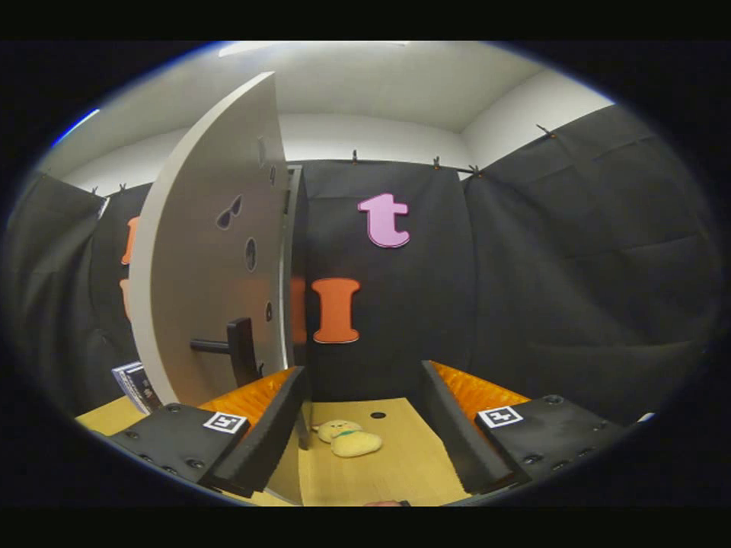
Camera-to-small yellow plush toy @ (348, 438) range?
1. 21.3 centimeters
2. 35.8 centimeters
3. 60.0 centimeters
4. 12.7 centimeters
3. 60.0 centimeters
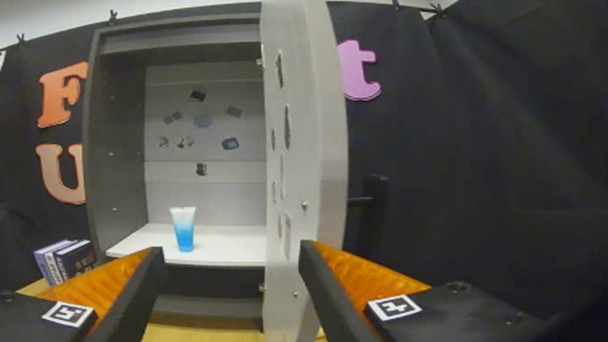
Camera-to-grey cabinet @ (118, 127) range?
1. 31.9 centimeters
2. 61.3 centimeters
2. 61.3 centimeters
